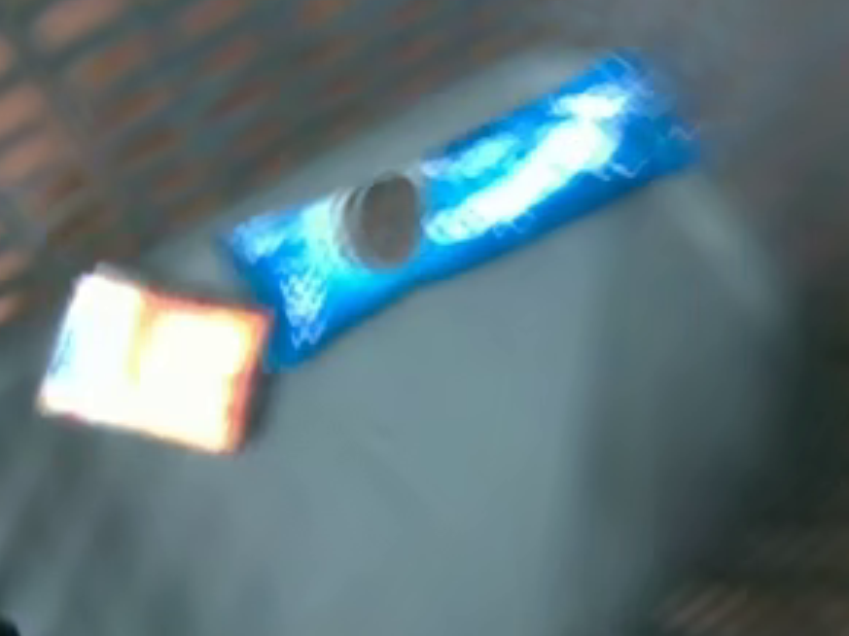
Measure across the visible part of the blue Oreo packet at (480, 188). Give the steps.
Actual span ≈ 19.4 cm
Opposite edges: (259, 299), (663, 97)
Span in the image = sqrt((663 - 259)^2 + (299 - 97)^2) = 452 px
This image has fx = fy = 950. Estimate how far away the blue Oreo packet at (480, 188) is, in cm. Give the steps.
Distance from the camera = focal length * actual span / span in the image = 950 * 19.4 / 452 = 40.8 cm
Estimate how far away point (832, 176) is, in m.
0.347
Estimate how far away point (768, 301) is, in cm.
40.9
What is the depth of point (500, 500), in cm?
37.8
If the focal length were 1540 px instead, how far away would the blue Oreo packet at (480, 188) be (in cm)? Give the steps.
Distance from the camera = focal length * actual span / span in the image = 1540 * 19.4 / 452 = 66.1 cm
